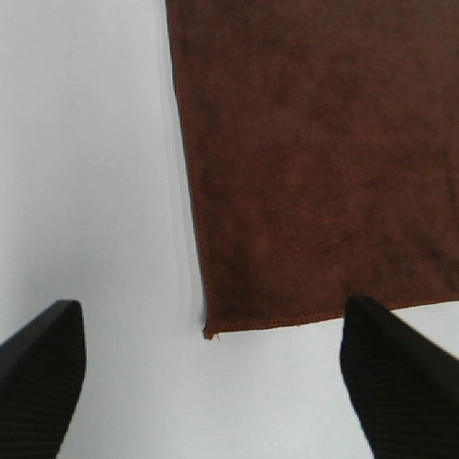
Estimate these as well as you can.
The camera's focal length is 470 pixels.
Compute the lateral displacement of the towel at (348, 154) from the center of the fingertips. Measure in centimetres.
9.0 cm to the right
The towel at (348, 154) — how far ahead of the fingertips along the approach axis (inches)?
7.6 in
